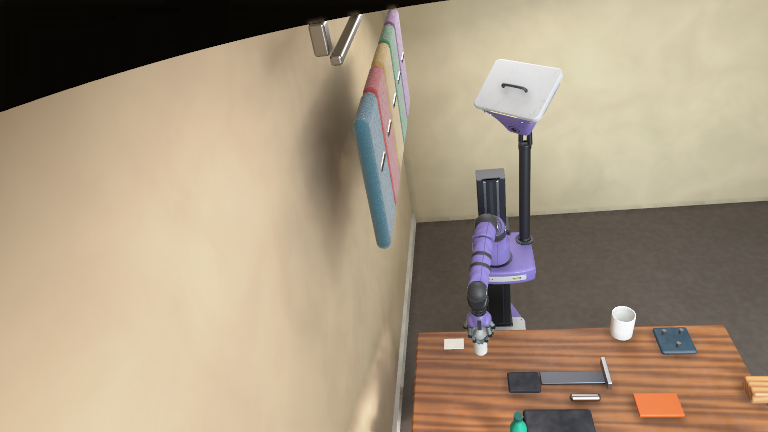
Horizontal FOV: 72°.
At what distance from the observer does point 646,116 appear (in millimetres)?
3748

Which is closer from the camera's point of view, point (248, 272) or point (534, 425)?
point (248, 272)

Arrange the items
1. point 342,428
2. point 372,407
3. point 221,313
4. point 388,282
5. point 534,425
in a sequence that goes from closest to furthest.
point 221,313 → point 342,428 → point 534,425 → point 372,407 → point 388,282

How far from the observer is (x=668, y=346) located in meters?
2.25

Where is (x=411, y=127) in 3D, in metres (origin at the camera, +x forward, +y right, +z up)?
(3.975, 0.205, 0.660)

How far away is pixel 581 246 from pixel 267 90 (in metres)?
3.17

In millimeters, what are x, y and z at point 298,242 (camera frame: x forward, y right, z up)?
(1558, -250, -77)

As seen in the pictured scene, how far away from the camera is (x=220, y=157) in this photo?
1106 mm

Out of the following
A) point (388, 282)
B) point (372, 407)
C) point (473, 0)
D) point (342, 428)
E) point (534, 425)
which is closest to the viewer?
point (342, 428)

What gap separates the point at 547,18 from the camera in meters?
3.42

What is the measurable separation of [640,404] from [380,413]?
116.5cm

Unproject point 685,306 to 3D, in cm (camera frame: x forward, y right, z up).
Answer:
(337.0, 190.7, -57.2)

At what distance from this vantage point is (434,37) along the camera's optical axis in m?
3.56

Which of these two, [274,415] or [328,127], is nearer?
[274,415]

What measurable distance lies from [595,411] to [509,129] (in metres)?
1.19

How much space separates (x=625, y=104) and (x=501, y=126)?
0.85m

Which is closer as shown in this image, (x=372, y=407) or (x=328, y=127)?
(x=328, y=127)

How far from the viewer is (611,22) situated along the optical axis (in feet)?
11.14

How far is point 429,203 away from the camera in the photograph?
437.3cm

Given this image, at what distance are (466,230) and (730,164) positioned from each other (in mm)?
1979

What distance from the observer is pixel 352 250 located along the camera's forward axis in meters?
2.23

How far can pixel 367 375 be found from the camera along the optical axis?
2.36 m

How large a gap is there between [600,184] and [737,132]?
959 millimetres
